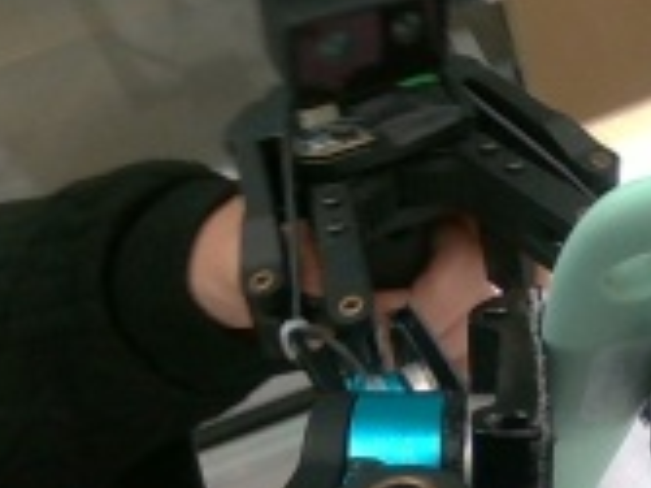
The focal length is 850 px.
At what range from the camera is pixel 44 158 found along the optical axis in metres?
2.218

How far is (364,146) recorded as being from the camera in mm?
218

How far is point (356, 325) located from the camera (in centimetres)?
18.1

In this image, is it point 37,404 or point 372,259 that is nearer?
point 372,259

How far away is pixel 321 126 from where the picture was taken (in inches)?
8.99

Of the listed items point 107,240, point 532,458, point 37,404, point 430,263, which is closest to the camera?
point 532,458

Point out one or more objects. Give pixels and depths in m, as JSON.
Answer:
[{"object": "teal handle", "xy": [625, 279], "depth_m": 0.086}]

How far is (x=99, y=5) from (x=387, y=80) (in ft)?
6.519

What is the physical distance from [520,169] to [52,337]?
0.230 meters

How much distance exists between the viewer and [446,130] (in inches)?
8.63

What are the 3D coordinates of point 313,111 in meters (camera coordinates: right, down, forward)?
(-0.002, -0.034, 0.231)

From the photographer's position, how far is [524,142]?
21.6 centimetres

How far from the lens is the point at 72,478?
15.99 inches

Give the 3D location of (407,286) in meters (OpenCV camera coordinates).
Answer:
(0.024, 0.012, 0.246)

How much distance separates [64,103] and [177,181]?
191.1 centimetres

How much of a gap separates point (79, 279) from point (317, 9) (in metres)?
0.188

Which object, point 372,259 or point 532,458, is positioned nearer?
point 532,458

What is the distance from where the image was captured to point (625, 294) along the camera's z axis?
0.283 ft
